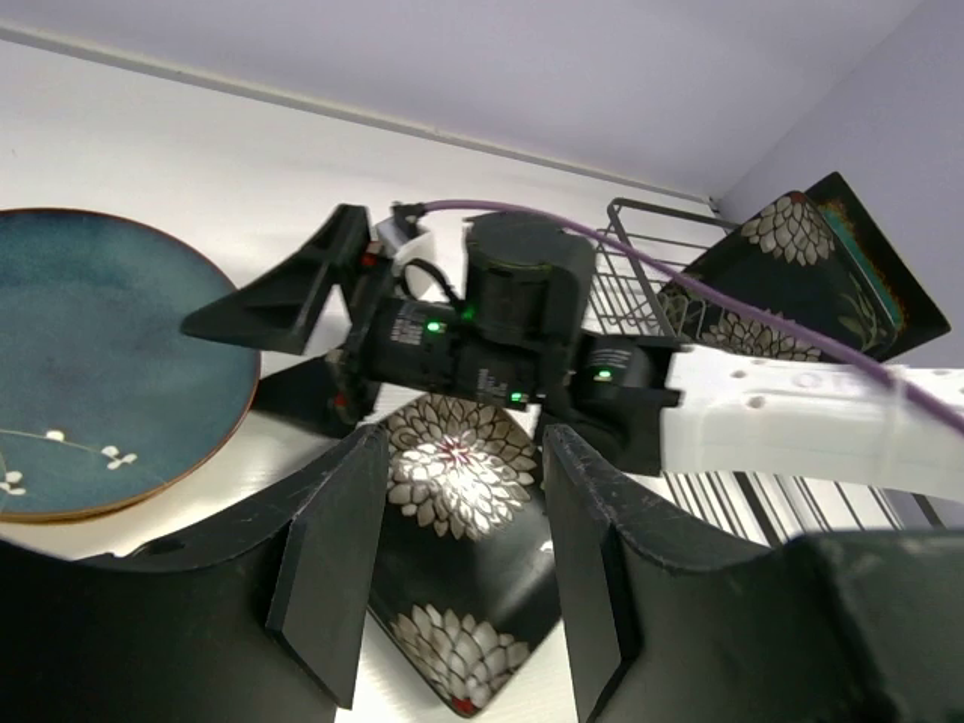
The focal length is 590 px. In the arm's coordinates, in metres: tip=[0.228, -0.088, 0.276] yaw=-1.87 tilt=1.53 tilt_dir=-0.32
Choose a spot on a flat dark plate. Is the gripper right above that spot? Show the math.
Flat dark plate: pixel (454, 603)
Going straight down, the gripper lands at: (275, 641)
Offset right in the image ≈ 0.113 m
Offset up in the image ≈ 0.035 m
Image right, in the arm's axes = (cos(yaw), sin(yaw)) = (cos(-1.87), sin(-1.87)) = (-0.295, -0.956)
Image up, in the arm's axes = (-sin(yaw), cos(yaw)) = (0.956, -0.295)
Move = offset right × image right + offset up × image up = 0.113 × (-0.295, -0.956) + 0.035 × (0.956, -0.295) = (0.000, -0.118) m
Goal = tip + move = (0.228, -0.088) + (0.000, -0.118) = (0.228, -0.206) m
Distance to move = √(0.000² + (-0.118)²) = 0.118 m
Lined up (within 0.02 m)? 0.118 ≥ 0.02, so no
